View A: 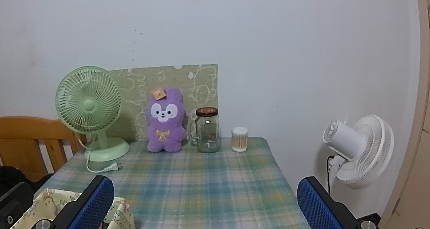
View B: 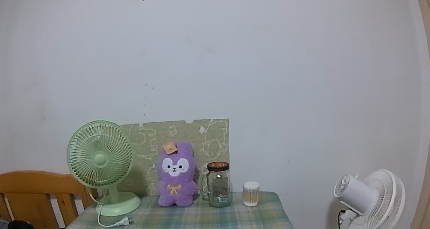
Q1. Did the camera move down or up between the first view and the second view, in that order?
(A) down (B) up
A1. B

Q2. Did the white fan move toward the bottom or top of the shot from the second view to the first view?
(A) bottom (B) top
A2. B

